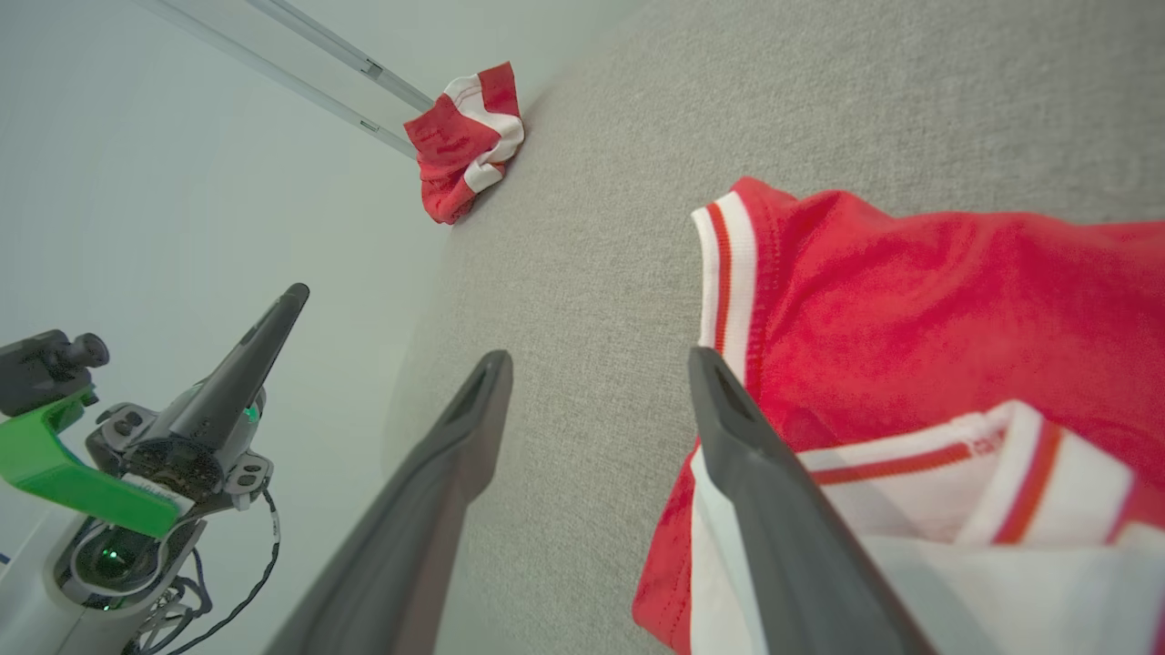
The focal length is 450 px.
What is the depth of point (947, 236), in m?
0.105
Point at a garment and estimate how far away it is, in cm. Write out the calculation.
Pixel: (467, 135)
Opposite edges: (417, 157), (523, 132)
Apparent size = √((523 − 417)² + (157 − 132)²) = 109 px
Physical size ≈ 10.0 cm
Distance from the camera = focal length × physical size / apparent size = 450 × 10.0 / 109 = 41.3 cm
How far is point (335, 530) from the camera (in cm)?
88.0
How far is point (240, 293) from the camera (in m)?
0.811
